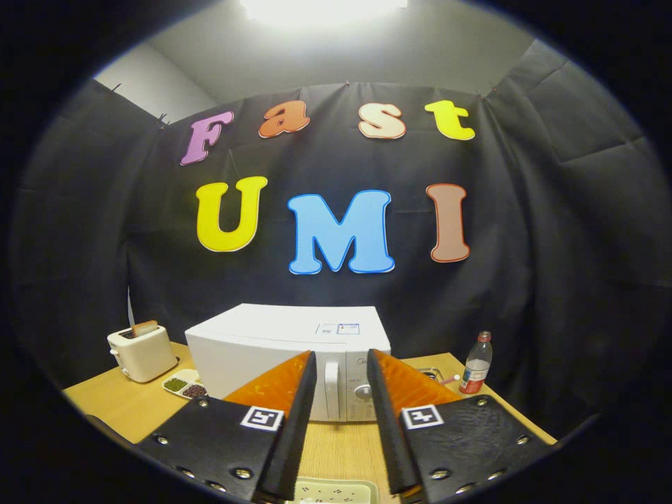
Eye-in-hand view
What distance separates the point at (235, 222) from the camera in millimetres? Use a full sentence. -> The point at (235, 222) is at a depth of 734mm.
What distance separates the point at (300, 135) from the camera in millimetres? Use a full sentence. -> The point at (300, 135) is at a depth of 756mm.
What distance separates the point at (148, 268) from the camera in millimetres? Use a full sentence. -> The point at (148, 268) is at a depth of 736mm.
What distance separates the point at (407, 250) from the camera in millimetres? Use a full sentence. -> The point at (407, 250) is at a depth of 670mm.
